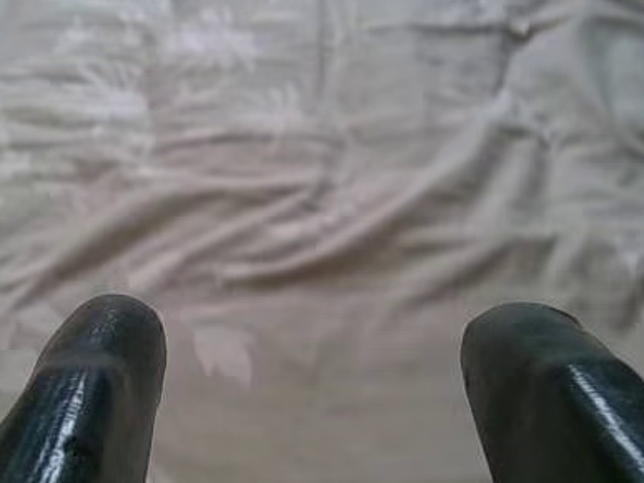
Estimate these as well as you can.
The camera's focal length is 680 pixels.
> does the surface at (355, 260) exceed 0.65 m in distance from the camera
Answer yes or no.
No.
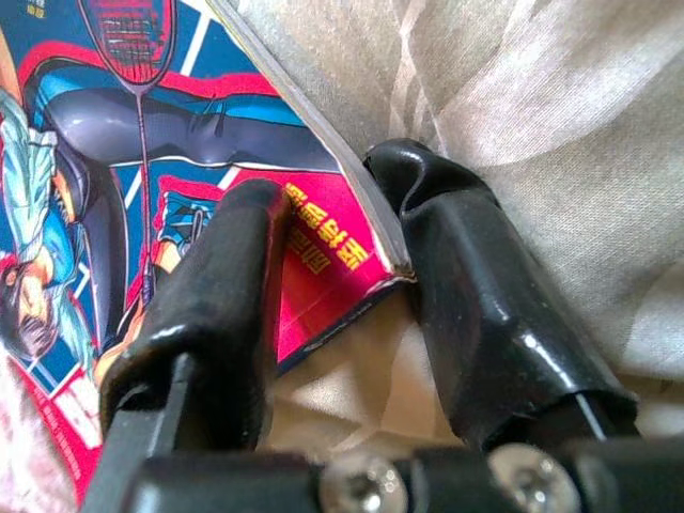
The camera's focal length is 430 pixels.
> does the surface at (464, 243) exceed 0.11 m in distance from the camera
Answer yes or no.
No.
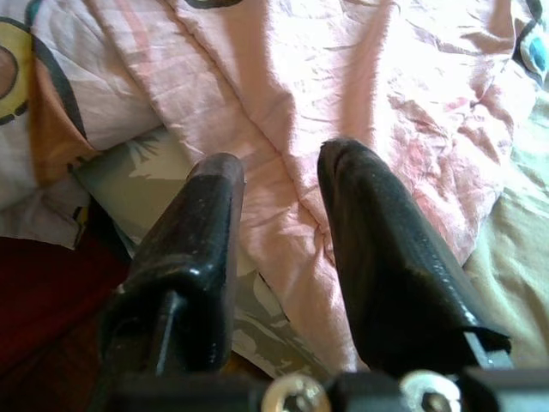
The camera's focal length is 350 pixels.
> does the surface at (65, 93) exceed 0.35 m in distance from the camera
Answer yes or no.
No.
